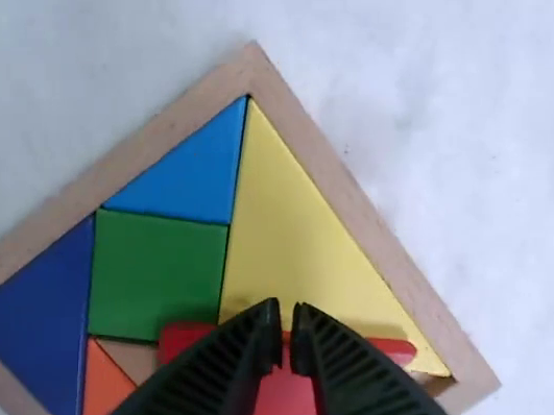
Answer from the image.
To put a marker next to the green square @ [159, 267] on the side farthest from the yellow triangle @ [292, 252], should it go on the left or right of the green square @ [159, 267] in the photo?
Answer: Left
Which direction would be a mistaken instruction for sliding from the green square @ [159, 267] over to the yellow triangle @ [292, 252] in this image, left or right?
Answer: Left
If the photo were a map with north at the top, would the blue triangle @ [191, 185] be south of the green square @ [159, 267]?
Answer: No
